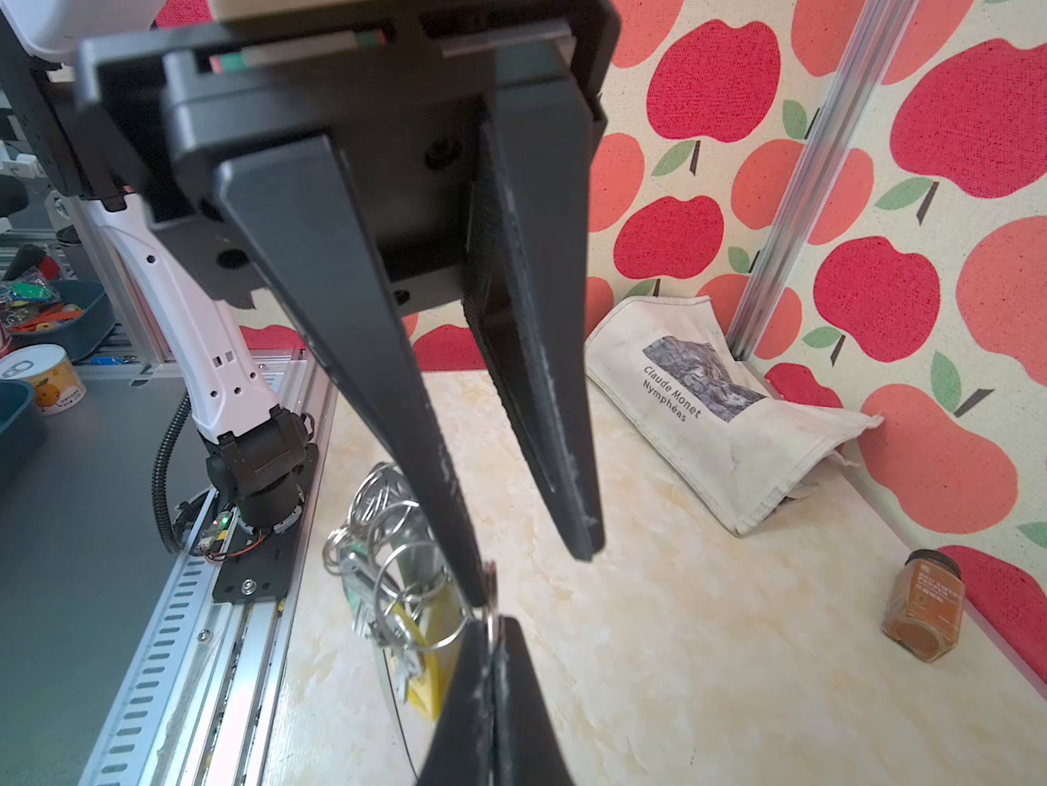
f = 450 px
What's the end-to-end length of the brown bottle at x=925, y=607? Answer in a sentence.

It measures roughly 107mm.

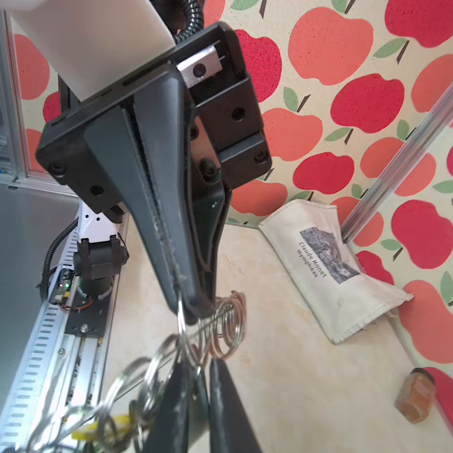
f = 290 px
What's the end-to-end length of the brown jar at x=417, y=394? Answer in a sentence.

It measures roughly 107mm.

